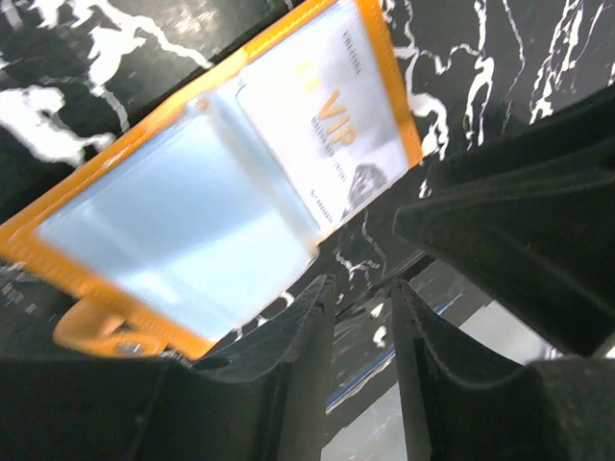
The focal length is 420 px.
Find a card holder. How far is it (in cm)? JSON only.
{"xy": [178, 230], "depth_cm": 15.8}
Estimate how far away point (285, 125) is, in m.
0.163
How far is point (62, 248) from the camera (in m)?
0.136
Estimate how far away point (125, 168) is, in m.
0.135
